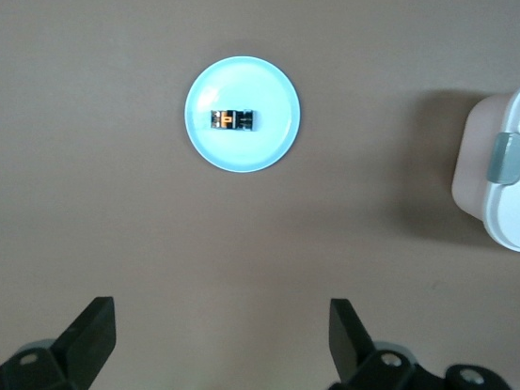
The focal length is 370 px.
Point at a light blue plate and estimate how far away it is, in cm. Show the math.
Pixel: (239, 83)
Opposite edges: (201, 73), (283, 154)
Span in pixels = sqrt((283 - 201)^2 + (154 - 73)^2) = 115 px
Actual span ≈ 18.6 cm
Depth = focal length * actual span / span in pixels = 370 * 18.6 / 115 = 59.8 cm
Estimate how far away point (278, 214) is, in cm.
63.4
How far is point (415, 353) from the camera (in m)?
0.672
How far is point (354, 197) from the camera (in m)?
0.626
